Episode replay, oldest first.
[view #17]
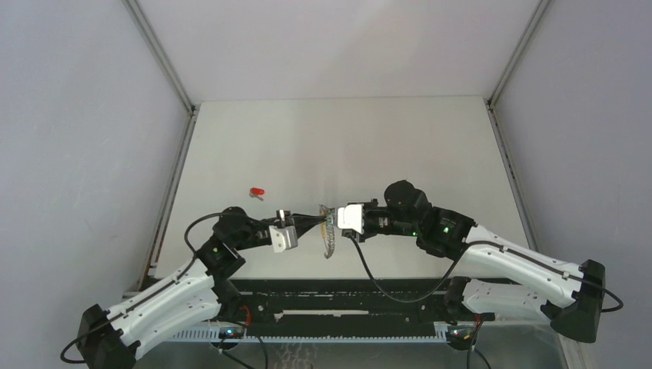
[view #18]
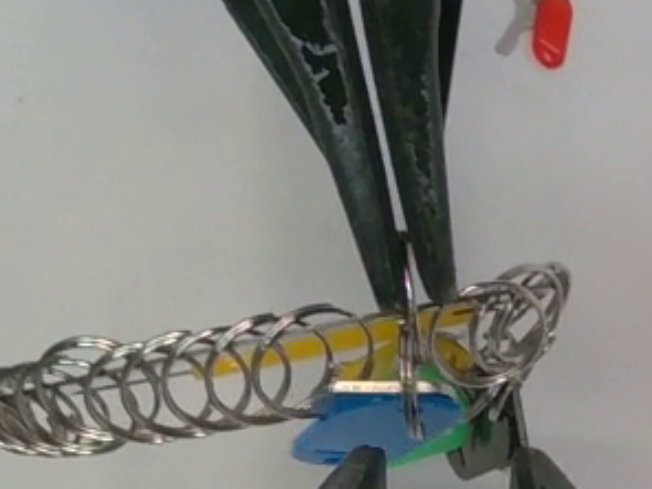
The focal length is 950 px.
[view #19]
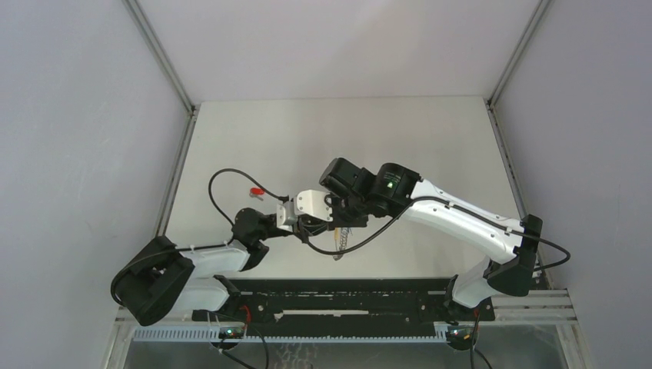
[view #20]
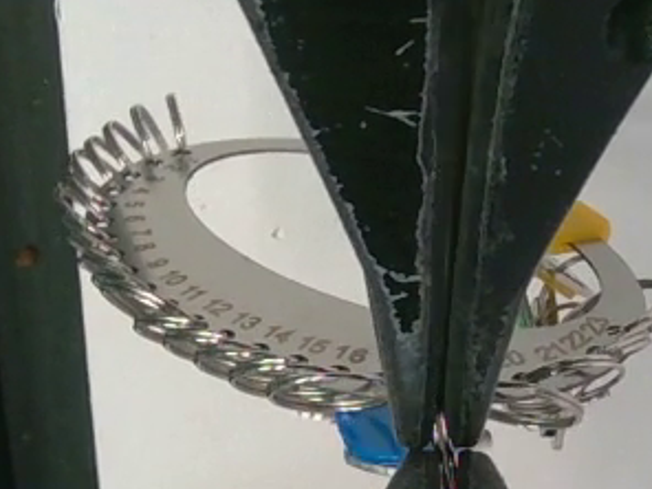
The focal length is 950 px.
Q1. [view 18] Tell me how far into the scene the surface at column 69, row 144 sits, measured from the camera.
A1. 39.0 cm.

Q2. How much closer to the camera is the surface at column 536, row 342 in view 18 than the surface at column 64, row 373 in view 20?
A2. 19.8 cm.

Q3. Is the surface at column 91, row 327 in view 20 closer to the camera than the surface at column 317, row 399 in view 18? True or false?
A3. False.

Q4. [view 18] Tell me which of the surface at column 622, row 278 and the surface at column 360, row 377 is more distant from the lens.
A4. The surface at column 622, row 278.

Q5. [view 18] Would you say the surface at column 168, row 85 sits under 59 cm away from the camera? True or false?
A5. True.

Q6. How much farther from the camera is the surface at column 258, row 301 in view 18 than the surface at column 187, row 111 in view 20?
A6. 6.0 cm.

